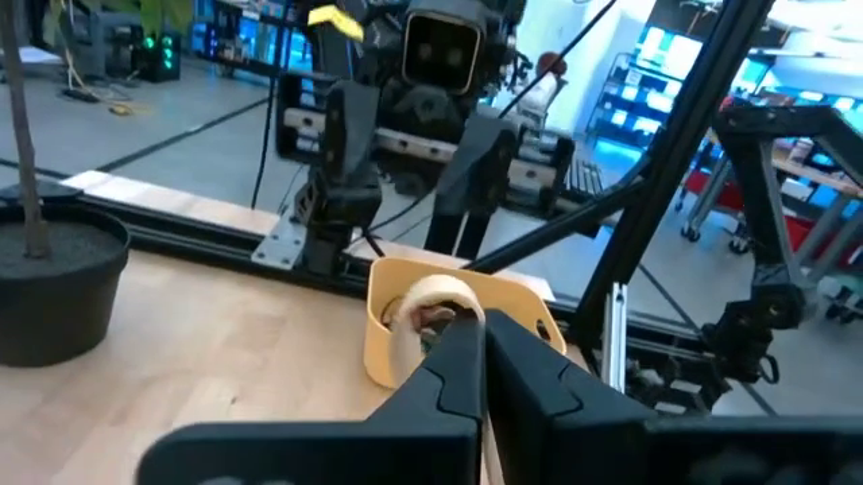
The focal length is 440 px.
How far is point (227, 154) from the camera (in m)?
3.138
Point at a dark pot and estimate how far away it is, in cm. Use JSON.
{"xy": [58, 294], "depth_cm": 31.9}
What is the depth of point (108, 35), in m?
3.833
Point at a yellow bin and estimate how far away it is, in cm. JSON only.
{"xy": [504, 295], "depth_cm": 53.4}
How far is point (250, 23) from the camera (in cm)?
462.3
